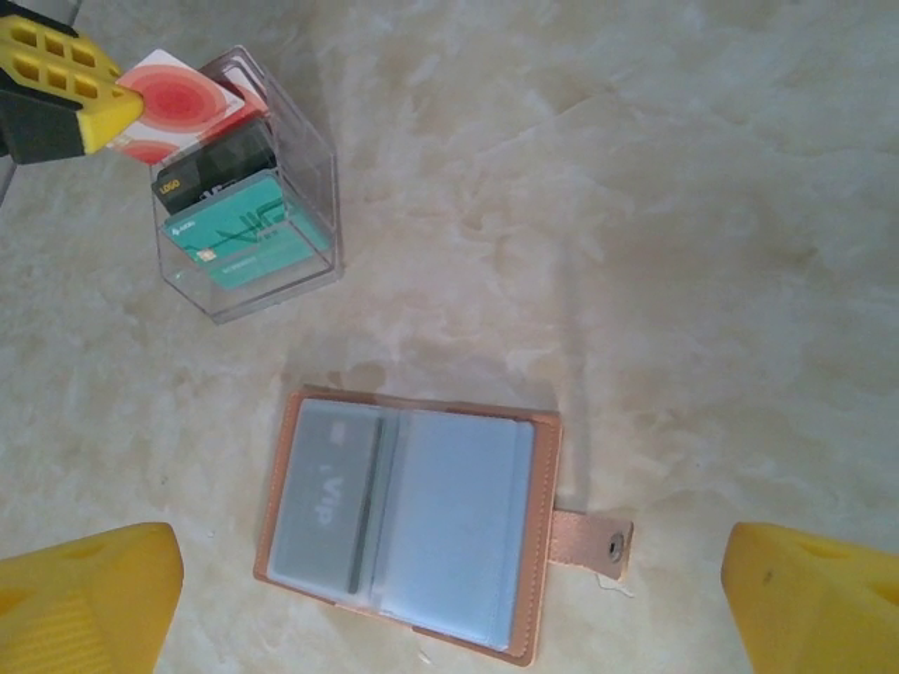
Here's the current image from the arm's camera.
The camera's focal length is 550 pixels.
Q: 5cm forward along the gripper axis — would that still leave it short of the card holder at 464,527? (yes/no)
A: yes
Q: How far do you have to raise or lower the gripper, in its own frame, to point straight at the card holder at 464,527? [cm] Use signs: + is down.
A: 11.1
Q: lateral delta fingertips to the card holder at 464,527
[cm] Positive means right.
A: 0.6
